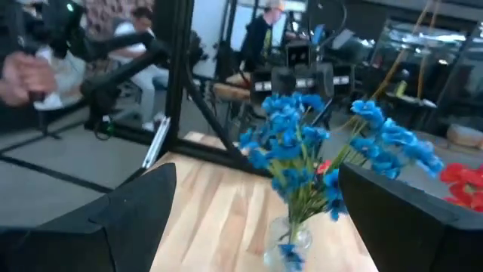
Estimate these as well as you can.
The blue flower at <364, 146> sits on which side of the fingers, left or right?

Right.

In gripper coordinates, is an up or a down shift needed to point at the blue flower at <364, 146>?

Down.

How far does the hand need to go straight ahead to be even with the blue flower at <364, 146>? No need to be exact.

19 cm.

